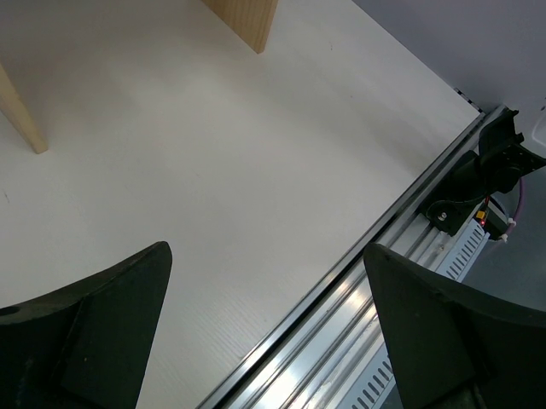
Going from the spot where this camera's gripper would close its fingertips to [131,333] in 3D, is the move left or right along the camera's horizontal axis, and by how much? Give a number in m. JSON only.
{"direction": "left", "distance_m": 0.044}

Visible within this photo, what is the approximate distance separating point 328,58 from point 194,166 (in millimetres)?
364

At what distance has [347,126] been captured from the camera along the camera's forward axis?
1.882ft

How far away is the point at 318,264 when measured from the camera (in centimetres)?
44.6

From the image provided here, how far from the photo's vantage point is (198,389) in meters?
0.347

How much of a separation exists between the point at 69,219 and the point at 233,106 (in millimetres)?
283

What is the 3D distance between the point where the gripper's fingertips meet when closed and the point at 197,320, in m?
0.265

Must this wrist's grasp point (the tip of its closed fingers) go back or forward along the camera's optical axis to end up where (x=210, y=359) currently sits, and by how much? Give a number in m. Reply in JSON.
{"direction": "forward", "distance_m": 0.213}

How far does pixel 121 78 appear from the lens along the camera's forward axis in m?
0.491

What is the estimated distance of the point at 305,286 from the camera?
0.428m

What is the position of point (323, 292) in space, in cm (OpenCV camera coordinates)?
(6.4, 11.1, 43.2)

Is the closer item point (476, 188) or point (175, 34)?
point (476, 188)

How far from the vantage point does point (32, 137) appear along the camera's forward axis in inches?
15.21

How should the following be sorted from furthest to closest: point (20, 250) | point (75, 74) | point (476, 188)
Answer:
point (476, 188) > point (75, 74) > point (20, 250)

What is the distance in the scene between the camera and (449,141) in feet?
2.065

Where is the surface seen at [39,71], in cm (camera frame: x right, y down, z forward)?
(-32.8, -19.1, 46.0)

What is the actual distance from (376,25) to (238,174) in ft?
1.725

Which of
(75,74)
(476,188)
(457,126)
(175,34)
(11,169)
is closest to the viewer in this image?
(11,169)

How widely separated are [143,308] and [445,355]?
95 millimetres

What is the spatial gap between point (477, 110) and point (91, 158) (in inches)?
29.64

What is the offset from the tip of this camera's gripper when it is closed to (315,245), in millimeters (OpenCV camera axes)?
(58, 33, 307)

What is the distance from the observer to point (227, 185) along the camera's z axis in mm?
461

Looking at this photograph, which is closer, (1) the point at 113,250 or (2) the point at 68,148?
(1) the point at 113,250

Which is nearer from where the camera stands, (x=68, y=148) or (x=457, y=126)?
(x=68, y=148)

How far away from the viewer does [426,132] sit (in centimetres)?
62.2

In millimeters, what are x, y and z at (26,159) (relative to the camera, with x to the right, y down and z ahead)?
(-304, -59, 402)

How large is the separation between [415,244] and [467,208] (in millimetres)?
123
